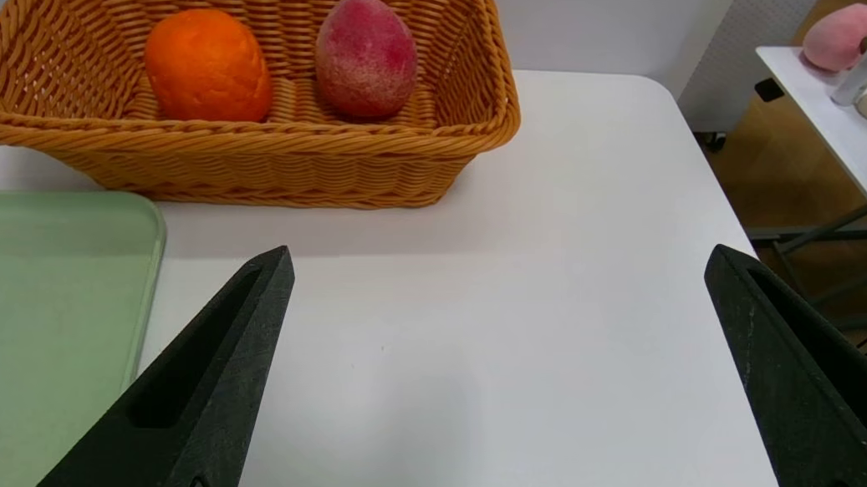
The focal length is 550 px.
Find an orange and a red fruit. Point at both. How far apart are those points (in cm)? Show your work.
Orange: at (206, 68), depth: about 32.5 cm
Red fruit: at (366, 48), depth: about 35.6 cm
Gap in the image plane: about 9.5 cm
Depth gap = 35.6 - 32.5 = 3.1 cm
Distance = sqrt(gap in the image plane^2 + depth gap^2) = sqrt(9.5^2 + 3.1^2) = 10.0 cm
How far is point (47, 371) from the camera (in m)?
0.281
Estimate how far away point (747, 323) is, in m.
0.108
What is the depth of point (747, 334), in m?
0.109
